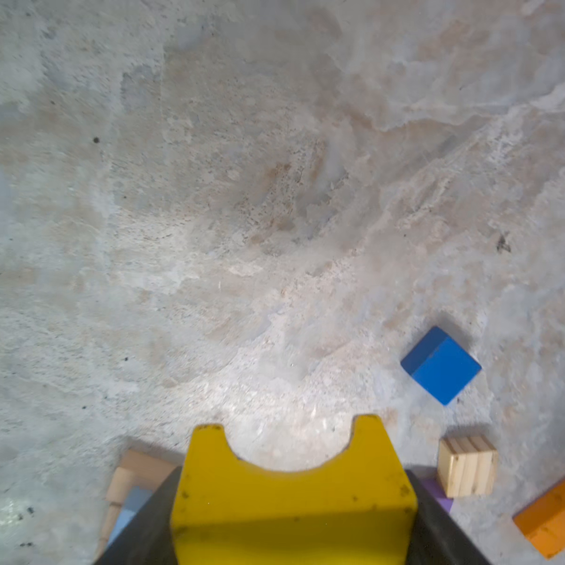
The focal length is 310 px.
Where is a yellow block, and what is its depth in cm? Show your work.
Position in the image: (334, 512)
Edge pixels: (177, 490), (412, 490)
Size in pixels = 412 - 177 = 235 px
Actual size ~ 5.8 cm
Distance = focal length * actual size / size in pixels = 310 * 5.8 / 235 = 7.7 cm
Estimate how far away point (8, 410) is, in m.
0.184
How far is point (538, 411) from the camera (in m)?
0.204
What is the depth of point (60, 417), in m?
0.187
